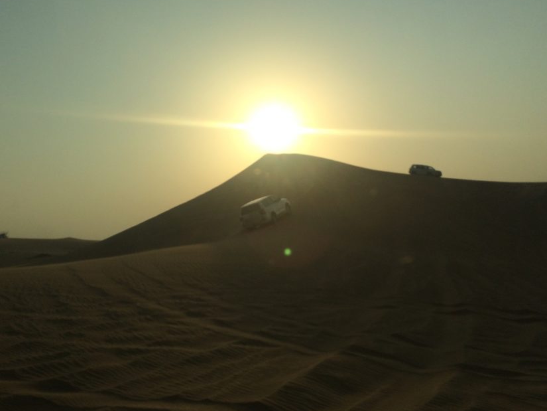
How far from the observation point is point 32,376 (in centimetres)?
654

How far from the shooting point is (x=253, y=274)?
603 inches

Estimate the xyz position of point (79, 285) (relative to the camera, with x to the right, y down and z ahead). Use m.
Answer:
(-4.11, 1.69, 12.15)

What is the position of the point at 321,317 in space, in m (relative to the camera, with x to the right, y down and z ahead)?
(0.93, 2.15, 10.96)

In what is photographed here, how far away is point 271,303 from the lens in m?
12.0

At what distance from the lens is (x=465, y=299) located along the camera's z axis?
13.3m

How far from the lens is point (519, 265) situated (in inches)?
731

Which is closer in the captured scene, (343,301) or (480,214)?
(343,301)

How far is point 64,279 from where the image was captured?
12.6 metres

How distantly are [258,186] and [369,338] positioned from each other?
3182 cm

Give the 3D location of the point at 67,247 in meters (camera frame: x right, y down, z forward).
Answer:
(-21.33, 4.40, 59.27)

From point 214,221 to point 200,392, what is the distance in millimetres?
27608

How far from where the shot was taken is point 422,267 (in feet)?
56.2

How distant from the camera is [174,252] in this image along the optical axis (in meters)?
18.2

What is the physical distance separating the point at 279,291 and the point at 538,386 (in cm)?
695

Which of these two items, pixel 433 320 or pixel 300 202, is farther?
pixel 300 202

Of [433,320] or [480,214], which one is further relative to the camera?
[480,214]

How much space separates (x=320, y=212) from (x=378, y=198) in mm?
4368

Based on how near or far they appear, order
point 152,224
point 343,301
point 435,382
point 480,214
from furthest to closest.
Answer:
point 152,224, point 480,214, point 343,301, point 435,382

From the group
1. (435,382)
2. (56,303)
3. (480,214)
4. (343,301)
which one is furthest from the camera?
(480,214)

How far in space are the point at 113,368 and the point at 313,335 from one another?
3643 mm

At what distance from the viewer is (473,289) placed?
14509mm

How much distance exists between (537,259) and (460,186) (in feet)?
57.2
